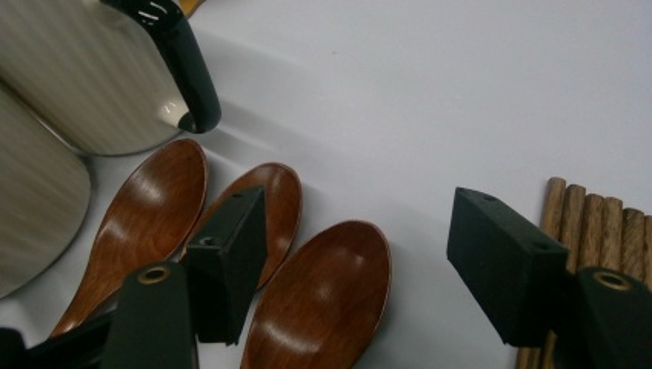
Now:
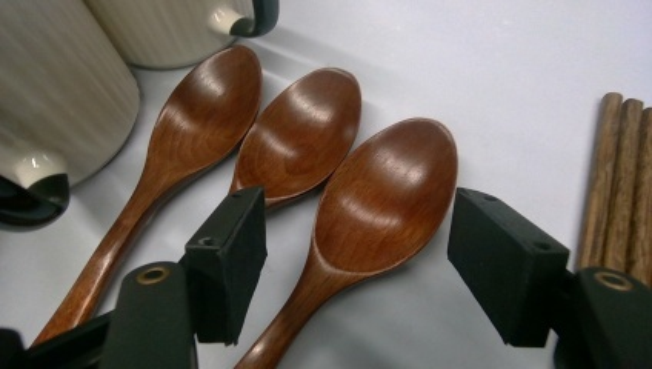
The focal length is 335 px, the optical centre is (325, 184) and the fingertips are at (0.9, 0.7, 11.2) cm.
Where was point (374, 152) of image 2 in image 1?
[312, 256]
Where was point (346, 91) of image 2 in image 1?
[288, 187]
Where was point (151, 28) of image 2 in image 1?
[99, 125]
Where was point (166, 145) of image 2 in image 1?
[111, 245]
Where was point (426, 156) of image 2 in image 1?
[362, 261]
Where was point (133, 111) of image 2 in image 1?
[85, 202]
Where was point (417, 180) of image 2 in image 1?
[353, 287]
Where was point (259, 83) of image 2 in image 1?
[204, 178]
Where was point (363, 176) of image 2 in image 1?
[301, 279]
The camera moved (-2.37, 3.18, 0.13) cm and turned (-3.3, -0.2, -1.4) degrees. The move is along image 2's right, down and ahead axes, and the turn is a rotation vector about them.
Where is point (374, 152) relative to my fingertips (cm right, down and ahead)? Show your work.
Match in image 1: (312, 256)
Lens distortion: small
Without the rotation = (312, 256) rotated by (3.3, 0.2, 1.4) degrees = (312, 236)
Disparity in y = 236 - 152 = 84 px
Pixels from centre = 236 - 184 = 52 px
Depth = (focal length * move down - pixels from centre * move ahead) / disparity = (335 * 3.18 - 52 * 0.13) / 84 = (1065.3 - 6.76) / 84 = 1058.54 / 84 = 12.6 cm
Right of the camera = (x - centre x) * depth / focal length = (374 - 325) * 12.6 / 335 = 1.8 cm
Down from the camera = (y - centre y) * depth / focal length = (152 - 184) * 12.6 / 335 = -1.2 cm
From the fingertips = (right, down, depth) - fingertips = (1.8, -1.2, 12.6) - (0.9, 0.7, 11.2) = (0.9, -1.9, 1.4) cm
If I closed now, would that point be between the fingertips? no
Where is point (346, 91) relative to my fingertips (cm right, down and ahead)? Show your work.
Match in image 1: (288, 187)
Lens distortion: small
Without the rotation = (288, 187) rotated by (3.3, 0.2, 1.4) degrees = (289, 167)
Disparity in y = 167 - 91 = 76 px
Pixels from centre = 167 - 184 = -17 px
Depth = (focal length * move down - pixels from centre * move ahead) / disparity = (335 * 3.18 - (-17) * 0.13) / 76 = (1065.3 - (-2.21)) / 76 = 1067.51 / 76 = 14.0 cm
Right of the camera = (x - centre x) * depth / focal length = (346 - 325) * 14.0 / 335 = 0.9 cm
Down from the camera = (y - centre y) * depth / focal length = (91 - 184) * 14.0 / 335 = -3.9 cm
From the fingertips = (right, down, depth) - fingertips = (0.9, -3.9, 14.0) - (0.9, 0.7, 11.2) = (0.0, -4.6, 2.8) cm
If I closed now, would that point be between the fingertips? no
